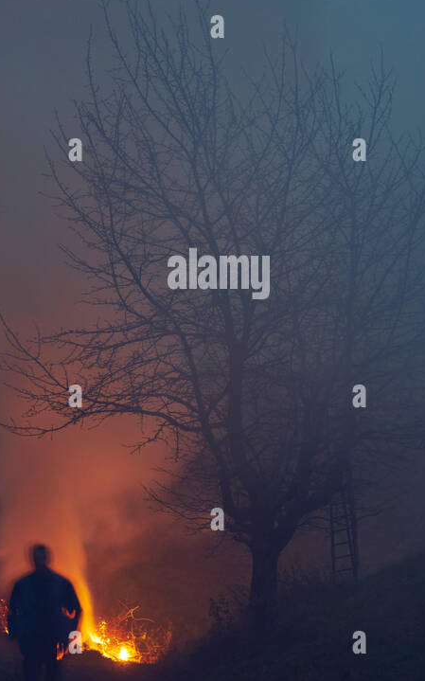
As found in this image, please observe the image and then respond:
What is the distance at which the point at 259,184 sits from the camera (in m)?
14.7

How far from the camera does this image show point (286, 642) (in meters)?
14.0

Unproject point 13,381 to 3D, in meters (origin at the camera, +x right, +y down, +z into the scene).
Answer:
(-14.54, 2.96, 59.32)

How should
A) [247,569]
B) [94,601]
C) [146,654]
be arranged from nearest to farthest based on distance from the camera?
[146,654] → [94,601] → [247,569]

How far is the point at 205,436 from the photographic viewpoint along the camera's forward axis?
49.0 ft

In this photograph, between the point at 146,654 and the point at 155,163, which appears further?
the point at 146,654

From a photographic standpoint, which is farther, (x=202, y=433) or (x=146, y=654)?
(x=146, y=654)

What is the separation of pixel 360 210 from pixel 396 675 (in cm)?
783

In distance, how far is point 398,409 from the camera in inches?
594

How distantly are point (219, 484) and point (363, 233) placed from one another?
230 inches

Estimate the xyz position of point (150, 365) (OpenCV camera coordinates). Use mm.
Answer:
(-1154, 451, 14974)

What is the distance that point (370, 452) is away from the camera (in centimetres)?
1538

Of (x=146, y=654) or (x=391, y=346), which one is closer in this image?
(x=391, y=346)

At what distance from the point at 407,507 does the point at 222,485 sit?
5076 cm

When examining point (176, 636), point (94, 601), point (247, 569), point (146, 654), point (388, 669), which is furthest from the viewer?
point (247, 569)

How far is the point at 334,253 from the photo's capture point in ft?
47.6

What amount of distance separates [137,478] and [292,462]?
133 ft

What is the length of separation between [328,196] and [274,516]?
20.4 feet

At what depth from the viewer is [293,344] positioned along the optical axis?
14792 millimetres

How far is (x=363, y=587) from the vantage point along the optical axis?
1533 cm

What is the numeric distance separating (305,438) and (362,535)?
146ft

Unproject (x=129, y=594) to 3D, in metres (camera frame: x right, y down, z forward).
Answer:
(-4.70, 14.32, 46.08)

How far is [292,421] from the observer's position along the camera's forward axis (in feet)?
50.2
